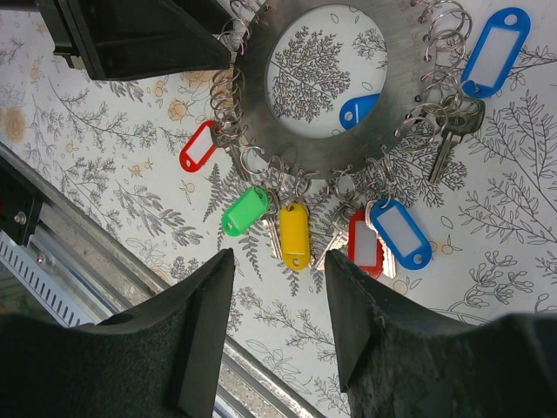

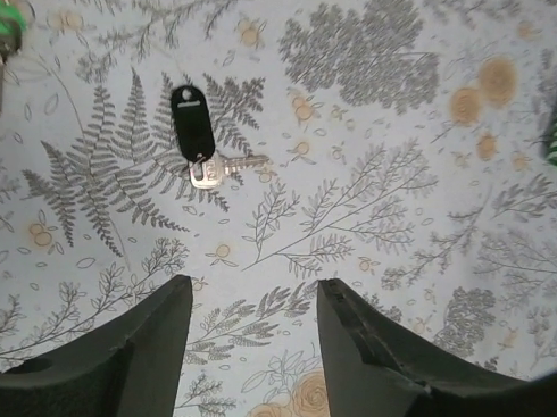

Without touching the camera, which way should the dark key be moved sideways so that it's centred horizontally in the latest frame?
Right

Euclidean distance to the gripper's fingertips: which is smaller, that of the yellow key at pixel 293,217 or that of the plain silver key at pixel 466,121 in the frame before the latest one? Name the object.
The yellow key

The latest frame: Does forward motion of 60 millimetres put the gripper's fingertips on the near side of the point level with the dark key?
Yep

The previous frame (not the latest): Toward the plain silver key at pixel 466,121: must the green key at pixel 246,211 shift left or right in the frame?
Right

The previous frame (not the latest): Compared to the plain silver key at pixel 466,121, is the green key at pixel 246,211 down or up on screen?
Down

